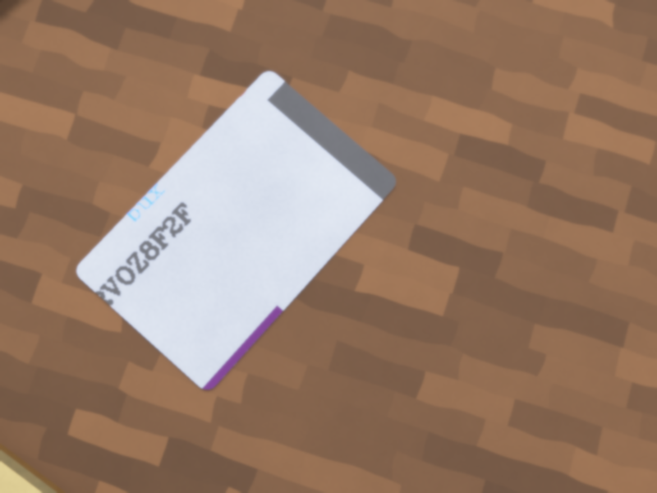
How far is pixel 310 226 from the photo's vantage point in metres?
0.29

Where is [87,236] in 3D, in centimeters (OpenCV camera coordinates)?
(-7.2, -0.3, 28.3)

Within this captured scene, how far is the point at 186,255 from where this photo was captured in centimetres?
28.3

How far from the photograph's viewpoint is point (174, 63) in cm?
29.5

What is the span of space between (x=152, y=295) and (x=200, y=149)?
4.7 centimetres

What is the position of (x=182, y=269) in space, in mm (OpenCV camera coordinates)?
(-43, 7, 282)

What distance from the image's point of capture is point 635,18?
0.31 meters

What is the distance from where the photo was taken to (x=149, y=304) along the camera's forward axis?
27.9 cm

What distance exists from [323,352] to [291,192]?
0.05 metres

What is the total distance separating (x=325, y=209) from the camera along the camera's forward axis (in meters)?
0.29

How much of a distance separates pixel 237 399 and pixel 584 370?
10.3 cm

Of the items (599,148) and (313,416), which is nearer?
(313,416)

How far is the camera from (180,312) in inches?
11.00

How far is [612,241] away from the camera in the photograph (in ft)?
0.96

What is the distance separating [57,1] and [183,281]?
0.10m

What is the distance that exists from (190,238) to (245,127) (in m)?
0.04

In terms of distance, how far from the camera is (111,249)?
282 mm

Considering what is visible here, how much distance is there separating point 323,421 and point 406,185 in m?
0.08

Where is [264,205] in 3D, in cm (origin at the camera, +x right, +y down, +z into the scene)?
(-1.9, -1.2, 28.7)
